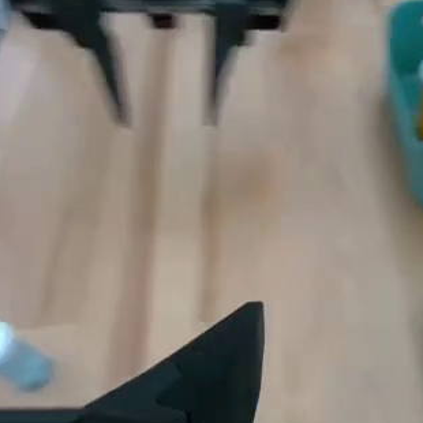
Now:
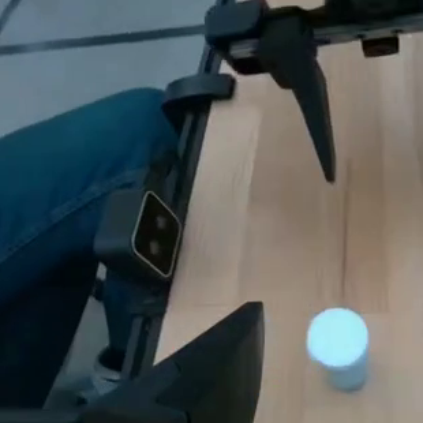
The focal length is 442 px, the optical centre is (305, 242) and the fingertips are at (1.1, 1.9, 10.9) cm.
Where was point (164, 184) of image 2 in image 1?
out of view
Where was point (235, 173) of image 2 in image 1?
out of view
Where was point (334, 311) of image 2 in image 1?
out of view
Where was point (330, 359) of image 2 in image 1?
out of view
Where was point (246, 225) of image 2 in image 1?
out of view
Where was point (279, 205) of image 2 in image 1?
[4, 235]
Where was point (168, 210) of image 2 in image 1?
out of view
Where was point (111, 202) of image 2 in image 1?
out of view
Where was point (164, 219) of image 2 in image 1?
out of view
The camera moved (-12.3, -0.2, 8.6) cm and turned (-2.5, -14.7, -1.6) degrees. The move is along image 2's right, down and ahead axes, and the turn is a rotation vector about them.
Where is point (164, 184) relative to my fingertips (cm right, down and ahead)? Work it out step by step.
Same point in image 1: out of view, so can't triangulate
Depth ≈ 30.1 cm
Right of the camera = (x - centre x) × depth / focal length = (164 - 305) × 30.1 / 442 = -9.6 cm
Down from the camera = (y - centre y) × depth / focal length = (184 - 242) × 30.1 / 442 = -3.9 cm
Offset = (right, down, depth) - fingertips = (-9.6, -3.9, 30.1) - (1.1, 1.9, 10.9) = (-10.7, -5.8, 19.2) cm
Between the fingers? no
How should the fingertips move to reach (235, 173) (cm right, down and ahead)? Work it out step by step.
Same point in image 1: out of view, so can't triangulate
Depth ≈ 32.2 cm
Right of the camera = (x - centre x) × depth / focal length = (235 - 305) × 32.2 / 442 = -5.1 cm
Down from the camera = (y - centre y) × depth / focal length = (173 - 242) × 32.2 / 442 = -5.0 cm
Offset = (right, down, depth) - fingertips = (-5.1, -5.0, 32.2) - (1.1, 1.9, 10.9) = (-6.2, -6.9, 21.3) cm
Between the fingers? no
